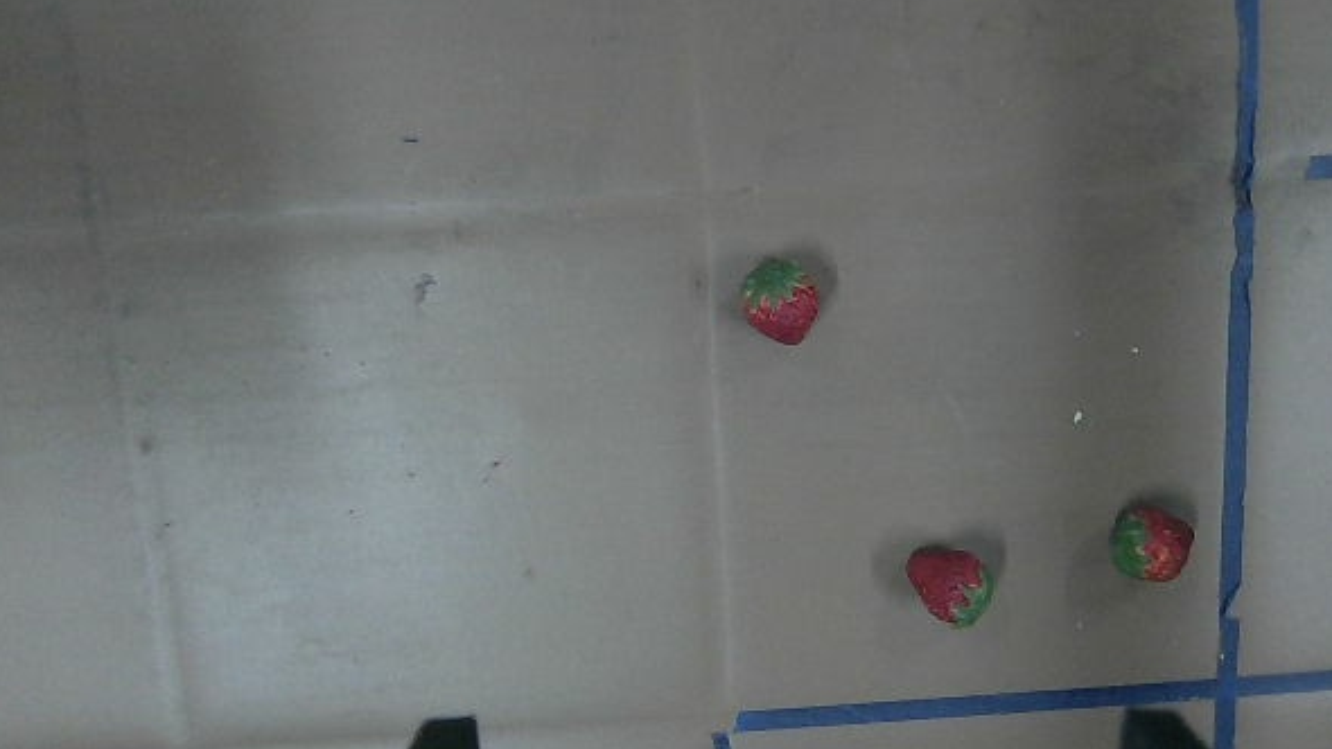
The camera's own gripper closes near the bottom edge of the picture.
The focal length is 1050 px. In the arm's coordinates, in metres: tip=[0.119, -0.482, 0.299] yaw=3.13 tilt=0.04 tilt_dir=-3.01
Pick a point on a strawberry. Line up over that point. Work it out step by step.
Strawberry: pixel (780, 292)
Where the gripper would land: (720, 428)
Gap right in the picture ≈ 0.024 m
Gap up in the picture ≈ 0.060 m
Picture right, in the arm's axes = (cos(yaw), sin(yaw)) = (cos(3.13), sin(3.13)) = (-1.000, 0.012)
Picture up, in the arm's axes = (-sin(yaw), cos(yaw)) = (-0.012, -1.000)
Move = gap right × picture right + gap up × picture up = 0.024 × (-1.000, 0.012) + 0.060 × (-0.012, -1.000) = (-0.025, -0.060) m
Target = tip + move = (0.119, -0.482) + (-0.025, -0.060) = (0.094, -0.542) m
Length of the move = √((-0.025)² + (-0.060)²) = 0.065 m
Lined up before moving (within 0.02 m)? 0.065 ≥ 0.02, so no
